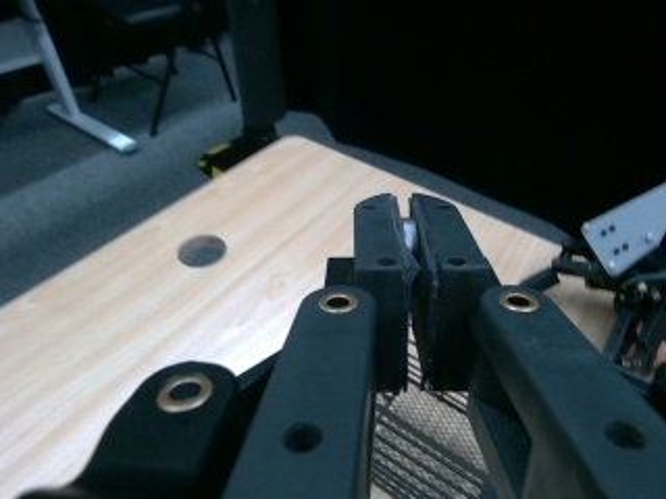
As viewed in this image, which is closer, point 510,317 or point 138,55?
point 510,317

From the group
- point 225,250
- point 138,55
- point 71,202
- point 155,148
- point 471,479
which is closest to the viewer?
point 471,479

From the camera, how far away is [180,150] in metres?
1.803

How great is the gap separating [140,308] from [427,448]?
286 mm

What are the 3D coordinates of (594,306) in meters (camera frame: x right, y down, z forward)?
(0.263, 0.058, 0.430)

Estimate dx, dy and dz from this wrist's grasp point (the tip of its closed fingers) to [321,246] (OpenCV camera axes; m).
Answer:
(-0.026, 0.001, 0.394)

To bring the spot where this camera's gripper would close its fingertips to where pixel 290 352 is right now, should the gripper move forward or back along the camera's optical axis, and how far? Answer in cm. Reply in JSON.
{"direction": "back", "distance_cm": 4.2}

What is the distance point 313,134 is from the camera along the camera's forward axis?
1.884 metres

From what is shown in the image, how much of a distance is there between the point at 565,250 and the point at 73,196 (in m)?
1.617

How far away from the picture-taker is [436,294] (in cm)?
8.4

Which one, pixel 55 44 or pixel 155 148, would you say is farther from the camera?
pixel 55 44

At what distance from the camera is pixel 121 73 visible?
2.282 metres

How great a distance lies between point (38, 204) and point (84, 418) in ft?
4.768

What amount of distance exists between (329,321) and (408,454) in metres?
0.304

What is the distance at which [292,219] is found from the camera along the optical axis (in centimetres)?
53.3

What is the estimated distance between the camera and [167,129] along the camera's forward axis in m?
1.916

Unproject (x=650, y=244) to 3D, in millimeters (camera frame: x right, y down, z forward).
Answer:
(234, -4, 311)

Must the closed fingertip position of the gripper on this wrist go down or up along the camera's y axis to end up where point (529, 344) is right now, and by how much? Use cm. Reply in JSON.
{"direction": "down", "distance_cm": 1.8}

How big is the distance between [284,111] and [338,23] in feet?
1.265

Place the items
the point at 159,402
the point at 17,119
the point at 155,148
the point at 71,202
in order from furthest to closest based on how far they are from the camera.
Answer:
1. the point at 17,119
2. the point at 155,148
3. the point at 71,202
4. the point at 159,402

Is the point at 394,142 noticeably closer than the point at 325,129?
Yes

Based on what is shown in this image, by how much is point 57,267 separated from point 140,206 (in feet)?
1.029

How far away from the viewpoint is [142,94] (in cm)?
212.7

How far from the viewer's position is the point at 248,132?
5.357 feet

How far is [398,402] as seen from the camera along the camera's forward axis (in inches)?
14.36

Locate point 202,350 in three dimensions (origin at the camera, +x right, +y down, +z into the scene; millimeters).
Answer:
(-112, 88, 405)

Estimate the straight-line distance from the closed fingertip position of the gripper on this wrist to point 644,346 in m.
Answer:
0.327
